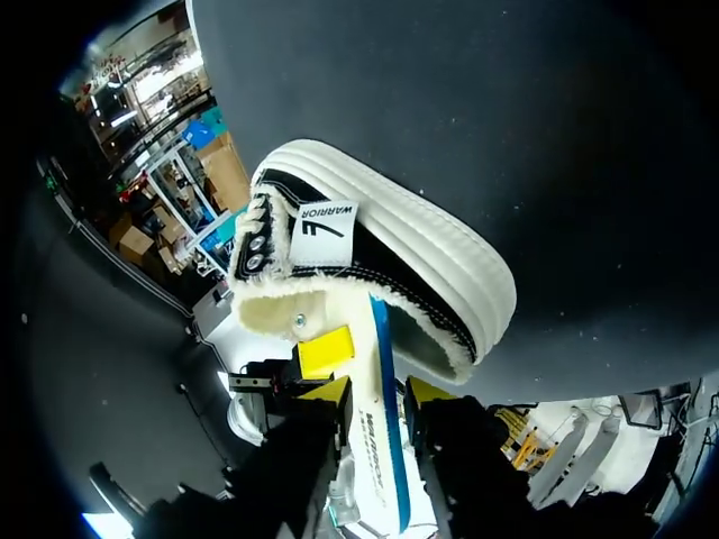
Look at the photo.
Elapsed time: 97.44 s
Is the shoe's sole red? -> No, it's white.
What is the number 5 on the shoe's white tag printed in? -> The tag shows a 7, not a 5, printed in black.
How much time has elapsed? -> The elapsed time is 97.44 s.
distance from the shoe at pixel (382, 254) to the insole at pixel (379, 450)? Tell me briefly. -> Around 3.9 inches.
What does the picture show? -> A wrist-camera view of a gripper holding a white and blue insole at the opening of a black and white fleece-lined shoe, with a cluttered workspace in the background.
